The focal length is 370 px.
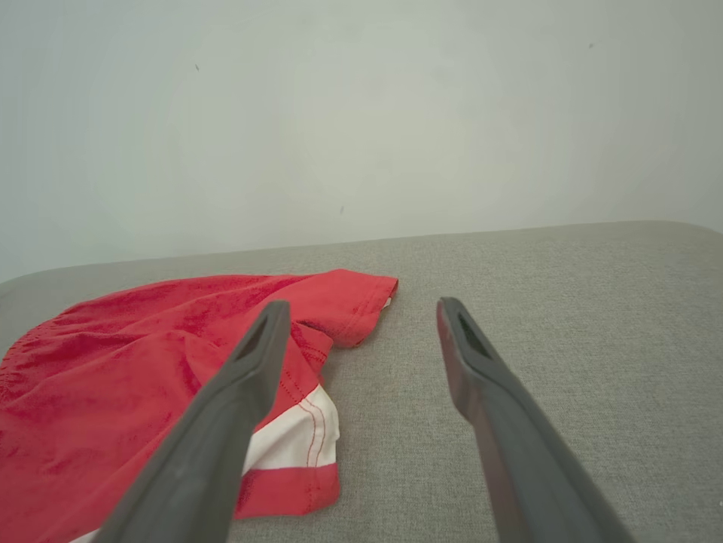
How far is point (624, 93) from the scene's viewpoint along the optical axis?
50.9 centimetres

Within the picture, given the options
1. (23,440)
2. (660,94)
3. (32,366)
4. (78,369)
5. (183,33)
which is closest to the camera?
(23,440)

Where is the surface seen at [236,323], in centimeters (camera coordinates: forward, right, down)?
(30.7, -10.2, 4.4)

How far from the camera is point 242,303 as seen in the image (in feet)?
1.06

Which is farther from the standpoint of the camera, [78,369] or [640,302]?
[640,302]

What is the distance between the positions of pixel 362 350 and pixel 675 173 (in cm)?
57.8

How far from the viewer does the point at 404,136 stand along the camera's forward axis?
22.93 inches

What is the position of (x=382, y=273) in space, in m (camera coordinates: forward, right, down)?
(0.381, 0.023, 0.002)

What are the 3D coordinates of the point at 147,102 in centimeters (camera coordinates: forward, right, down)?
(62.5, -34.4, -27.3)

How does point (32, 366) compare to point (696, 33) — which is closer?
point (32, 366)

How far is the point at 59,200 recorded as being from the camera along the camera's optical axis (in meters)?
0.73

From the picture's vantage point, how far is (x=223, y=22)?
56.1cm

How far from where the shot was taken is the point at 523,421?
68mm

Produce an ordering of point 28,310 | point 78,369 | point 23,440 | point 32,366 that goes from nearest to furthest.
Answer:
point 23,440, point 78,369, point 32,366, point 28,310

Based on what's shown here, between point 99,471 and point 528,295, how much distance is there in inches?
12.82

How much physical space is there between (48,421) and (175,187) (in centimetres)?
52.4

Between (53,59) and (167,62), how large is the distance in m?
0.20

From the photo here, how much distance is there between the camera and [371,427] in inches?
8.53

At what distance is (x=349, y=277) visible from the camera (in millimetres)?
325

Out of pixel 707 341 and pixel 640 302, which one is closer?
pixel 707 341

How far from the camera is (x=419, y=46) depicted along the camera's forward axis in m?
0.53

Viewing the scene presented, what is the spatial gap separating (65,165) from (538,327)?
828mm

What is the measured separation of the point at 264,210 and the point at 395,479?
559 millimetres
